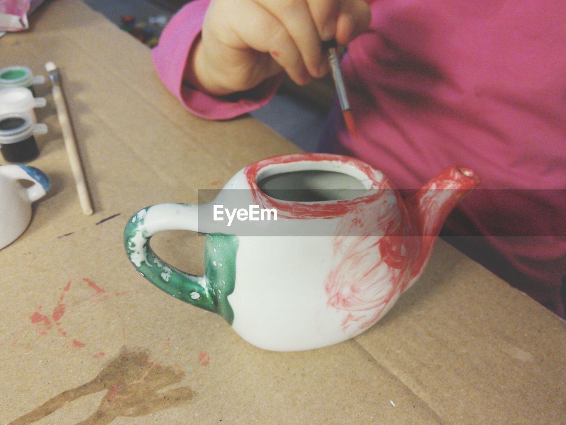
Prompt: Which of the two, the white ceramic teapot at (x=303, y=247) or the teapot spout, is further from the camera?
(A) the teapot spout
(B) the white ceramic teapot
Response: A

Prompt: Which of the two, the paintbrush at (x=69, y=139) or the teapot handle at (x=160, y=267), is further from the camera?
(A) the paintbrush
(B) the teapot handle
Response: A

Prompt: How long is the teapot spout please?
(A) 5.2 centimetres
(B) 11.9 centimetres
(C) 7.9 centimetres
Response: A

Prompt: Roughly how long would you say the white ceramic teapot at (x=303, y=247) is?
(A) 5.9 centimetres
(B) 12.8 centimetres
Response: B

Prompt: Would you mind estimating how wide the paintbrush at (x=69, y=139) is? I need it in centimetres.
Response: 0.6 centimetres

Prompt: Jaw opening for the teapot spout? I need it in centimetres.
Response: 1.7 centimetres

